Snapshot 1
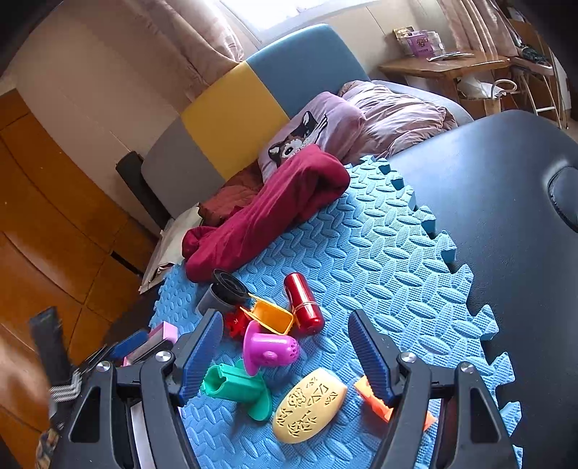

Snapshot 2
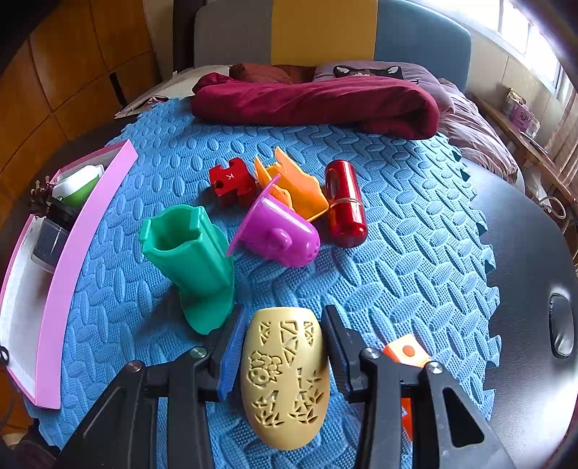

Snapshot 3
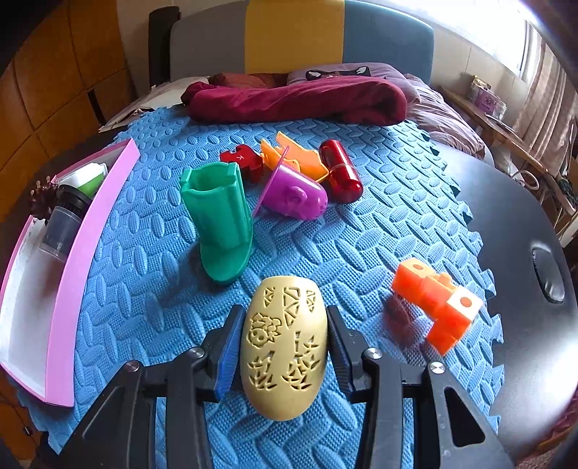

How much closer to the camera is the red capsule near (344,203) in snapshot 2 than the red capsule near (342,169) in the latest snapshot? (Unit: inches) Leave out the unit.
1.1

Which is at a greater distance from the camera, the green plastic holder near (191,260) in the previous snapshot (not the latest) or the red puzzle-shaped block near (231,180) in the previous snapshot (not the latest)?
red puzzle-shaped block

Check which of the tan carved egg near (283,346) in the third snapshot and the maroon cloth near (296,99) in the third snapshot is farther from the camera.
maroon cloth

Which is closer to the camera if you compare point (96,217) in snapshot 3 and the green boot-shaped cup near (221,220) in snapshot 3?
green boot-shaped cup near (221,220) in snapshot 3

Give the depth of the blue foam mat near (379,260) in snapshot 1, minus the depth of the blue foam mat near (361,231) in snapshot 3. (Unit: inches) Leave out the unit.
2.1

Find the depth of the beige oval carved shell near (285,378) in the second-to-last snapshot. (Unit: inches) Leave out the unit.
3.3

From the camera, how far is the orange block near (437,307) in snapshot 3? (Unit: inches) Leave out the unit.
4.0

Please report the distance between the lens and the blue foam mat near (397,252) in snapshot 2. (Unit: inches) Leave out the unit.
5.9

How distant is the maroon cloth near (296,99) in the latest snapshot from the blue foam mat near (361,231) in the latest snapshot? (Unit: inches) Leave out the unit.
8.0

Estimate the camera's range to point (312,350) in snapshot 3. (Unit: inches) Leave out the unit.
3.7

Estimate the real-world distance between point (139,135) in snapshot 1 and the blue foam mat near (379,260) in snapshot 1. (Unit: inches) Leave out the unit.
54.4

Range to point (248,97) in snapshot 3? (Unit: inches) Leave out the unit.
9.9

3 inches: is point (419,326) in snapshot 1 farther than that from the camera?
yep

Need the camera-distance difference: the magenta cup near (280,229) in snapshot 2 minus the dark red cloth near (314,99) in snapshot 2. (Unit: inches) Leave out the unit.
-3.4

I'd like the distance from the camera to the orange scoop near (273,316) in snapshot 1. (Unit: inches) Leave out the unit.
9.0

